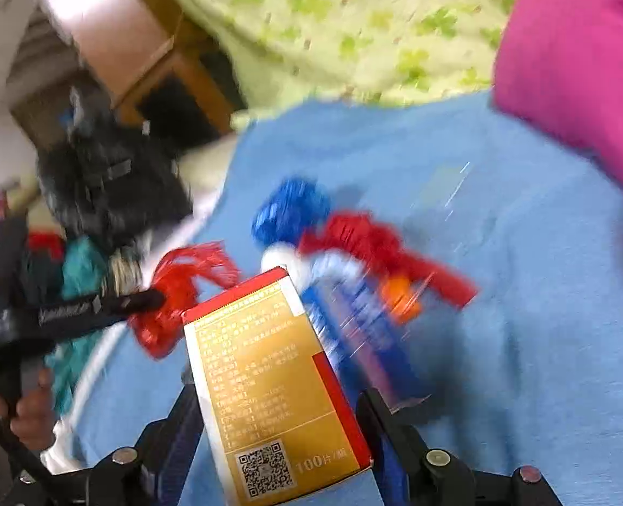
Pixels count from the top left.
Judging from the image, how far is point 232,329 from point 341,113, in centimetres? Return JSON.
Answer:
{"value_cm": 61.9}
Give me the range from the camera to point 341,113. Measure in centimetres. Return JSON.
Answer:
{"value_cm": 64.7}
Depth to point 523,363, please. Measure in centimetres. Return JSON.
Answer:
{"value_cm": 16.3}
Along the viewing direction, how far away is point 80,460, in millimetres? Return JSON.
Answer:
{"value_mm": 288}
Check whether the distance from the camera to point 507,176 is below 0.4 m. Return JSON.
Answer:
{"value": true}
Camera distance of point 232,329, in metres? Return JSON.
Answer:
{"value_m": 0.125}
